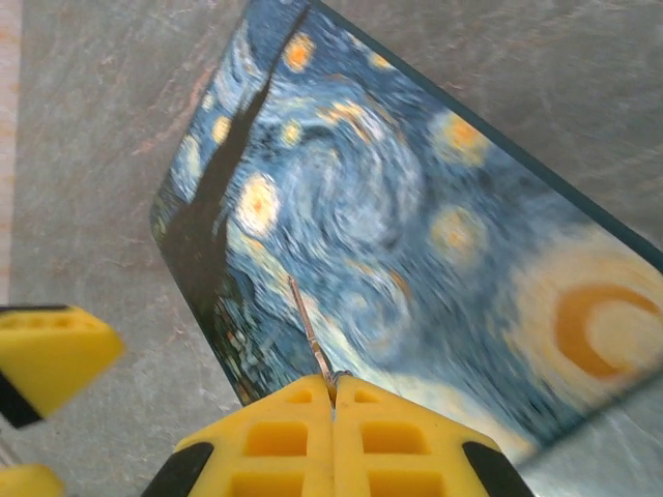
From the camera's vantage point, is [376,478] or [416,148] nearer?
[376,478]

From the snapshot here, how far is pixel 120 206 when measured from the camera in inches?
14.80

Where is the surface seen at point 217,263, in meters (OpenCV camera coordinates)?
(-0.048, 0.007, 0.164)

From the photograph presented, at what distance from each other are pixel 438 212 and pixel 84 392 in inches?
17.81

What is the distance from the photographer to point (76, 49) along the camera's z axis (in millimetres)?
452

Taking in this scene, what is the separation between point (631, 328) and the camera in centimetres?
8.1

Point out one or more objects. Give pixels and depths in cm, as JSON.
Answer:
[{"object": "key", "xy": [309, 331], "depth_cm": 12.9}]

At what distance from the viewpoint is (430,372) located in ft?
0.349

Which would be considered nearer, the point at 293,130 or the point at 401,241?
the point at 401,241

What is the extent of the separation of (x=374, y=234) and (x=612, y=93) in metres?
0.107

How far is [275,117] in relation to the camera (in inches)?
5.71

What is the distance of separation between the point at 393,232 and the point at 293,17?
0.087 m

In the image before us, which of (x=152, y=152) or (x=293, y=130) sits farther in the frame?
(x=152, y=152)

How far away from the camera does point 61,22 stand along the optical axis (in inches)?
18.96

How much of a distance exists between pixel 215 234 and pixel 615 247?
135mm

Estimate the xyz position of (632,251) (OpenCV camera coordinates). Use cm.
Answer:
(6.0, 0.1, 8.1)

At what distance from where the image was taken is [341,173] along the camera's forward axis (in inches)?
4.96

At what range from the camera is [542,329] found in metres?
0.091
